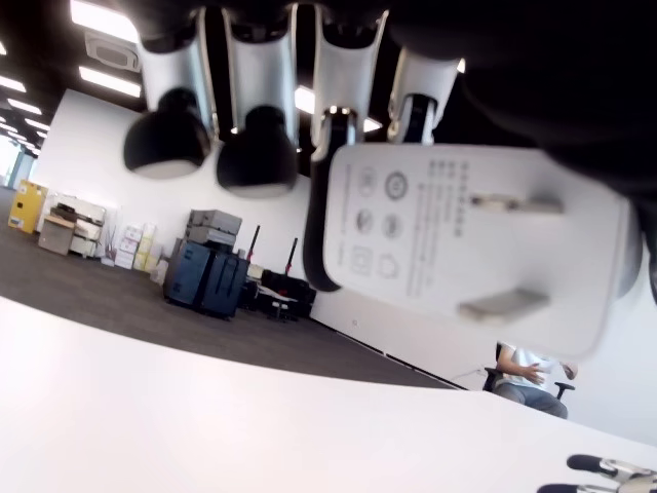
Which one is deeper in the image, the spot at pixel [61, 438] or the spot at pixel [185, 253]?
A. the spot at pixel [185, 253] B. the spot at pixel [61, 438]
A
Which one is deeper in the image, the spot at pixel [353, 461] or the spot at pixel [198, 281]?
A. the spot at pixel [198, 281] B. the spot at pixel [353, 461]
A
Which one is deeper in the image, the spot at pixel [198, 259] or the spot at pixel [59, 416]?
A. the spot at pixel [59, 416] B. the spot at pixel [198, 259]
B
